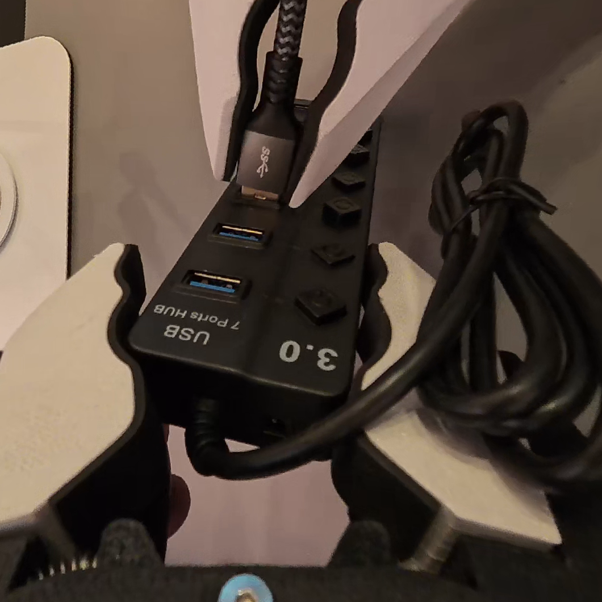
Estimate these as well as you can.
What distance is the point at column 281, row 98 from the camera at? 11.9 centimetres, roughly.
whats closer to the camera the point at column 192, row 294 or the point at column 532, row 23 It looks like the point at column 192, row 294 is nearer.
How much distance separates the camera from the point at column 439, row 214? About 11.9 centimetres.
In three-dimensional space, how far apart are the point at column 281, row 98 and the point at column 439, row 214? roughly 5.1 centimetres
Relative to the camera, is the point at column 414, row 211 farther off than the point at column 534, row 339? True or false? True
distance camera the point at column 463, row 364 Looks like 9.0 centimetres.
Determine the distance from the point at column 534, row 339 to the point at column 532, row 23. ~21.3 centimetres
